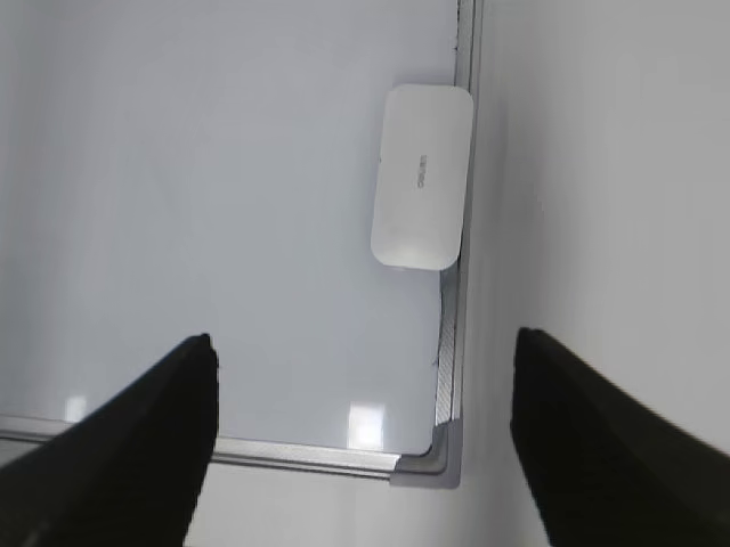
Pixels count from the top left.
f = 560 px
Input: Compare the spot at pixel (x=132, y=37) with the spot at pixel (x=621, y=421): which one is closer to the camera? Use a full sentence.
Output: In the comparison between the spot at pixel (x=132, y=37) and the spot at pixel (x=621, y=421), the closer to the camera is the spot at pixel (x=621, y=421).
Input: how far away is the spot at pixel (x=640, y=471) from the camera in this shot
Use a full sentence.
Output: The distance between the camera and the spot at pixel (x=640, y=471) comes out to 7.1 cm.
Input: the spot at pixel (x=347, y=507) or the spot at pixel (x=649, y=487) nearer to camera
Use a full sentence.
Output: In the comparison between the spot at pixel (x=347, y=507) and the spot at pixel (x=649, y=487), the closer to the camera is the spot at pixel (x=649, y=487).
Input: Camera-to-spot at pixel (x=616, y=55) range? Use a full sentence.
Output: The range from the camera to the spot at pixel (x=616, y=55) is 41.3 cm.
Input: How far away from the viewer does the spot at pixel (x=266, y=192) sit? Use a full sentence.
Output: The spot at pixel (x=266, y=192) has a depth from the camera of 43.2 cm.
